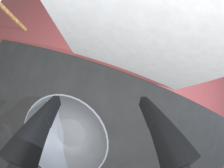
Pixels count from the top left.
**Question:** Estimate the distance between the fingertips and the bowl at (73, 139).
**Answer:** 18.9 centimetres in a straight line.

